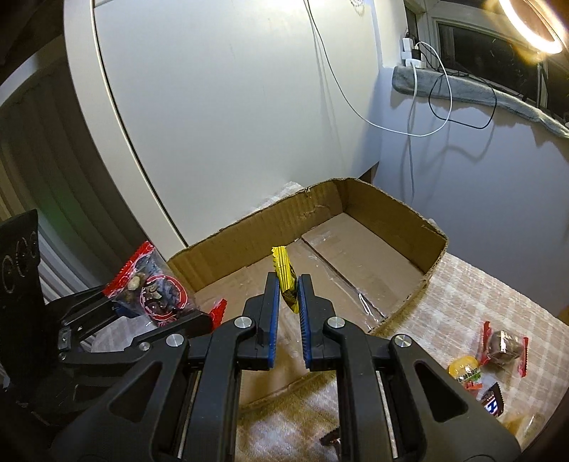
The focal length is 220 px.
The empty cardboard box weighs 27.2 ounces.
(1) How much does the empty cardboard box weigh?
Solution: The empty cardboard box weighs 27.2 ounces.
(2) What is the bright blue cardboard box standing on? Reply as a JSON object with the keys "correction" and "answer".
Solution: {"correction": "the cardboard box is brown, not bright blue", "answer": "a speckled, light-coloured surface"}
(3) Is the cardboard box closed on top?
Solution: No, it's open.
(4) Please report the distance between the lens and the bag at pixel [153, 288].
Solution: roughly 120mm
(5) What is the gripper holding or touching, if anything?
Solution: A small yellow item, between its fingertips.
